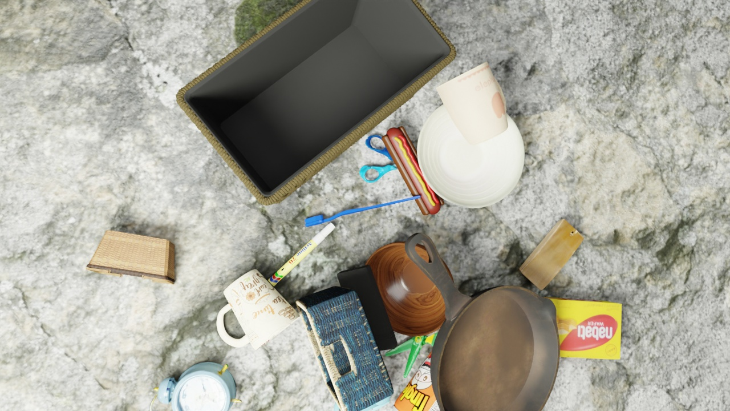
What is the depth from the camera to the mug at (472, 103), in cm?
79.4
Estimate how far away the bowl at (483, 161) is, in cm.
85.0
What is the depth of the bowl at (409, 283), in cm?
80.5
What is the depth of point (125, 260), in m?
0.736
